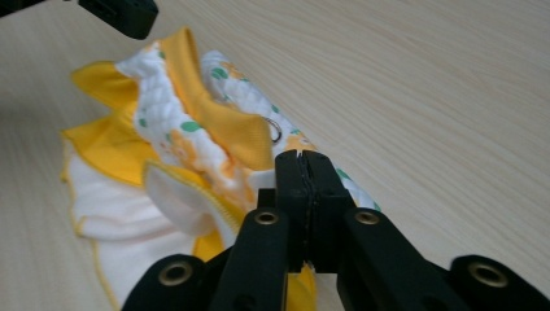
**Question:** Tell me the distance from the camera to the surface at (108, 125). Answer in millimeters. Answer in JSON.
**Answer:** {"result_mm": 235}

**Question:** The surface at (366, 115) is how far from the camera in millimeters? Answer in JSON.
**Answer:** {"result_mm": 244}

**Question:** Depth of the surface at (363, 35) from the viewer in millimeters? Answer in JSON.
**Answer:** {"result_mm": 302}

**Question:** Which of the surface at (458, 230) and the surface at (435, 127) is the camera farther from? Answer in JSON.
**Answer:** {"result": "surface at (435, 127)"}

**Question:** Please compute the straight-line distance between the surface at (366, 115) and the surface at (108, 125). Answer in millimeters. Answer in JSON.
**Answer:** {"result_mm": 219}

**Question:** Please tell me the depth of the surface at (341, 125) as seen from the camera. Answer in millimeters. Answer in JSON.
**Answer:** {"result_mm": 241}

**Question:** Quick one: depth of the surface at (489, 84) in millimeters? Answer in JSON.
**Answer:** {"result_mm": 257}

